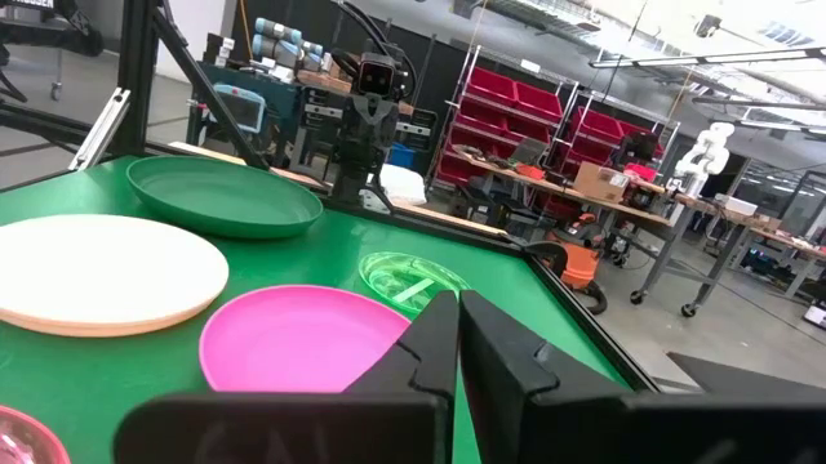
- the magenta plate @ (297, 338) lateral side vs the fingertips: left
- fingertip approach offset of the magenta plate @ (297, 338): 21.8 cm
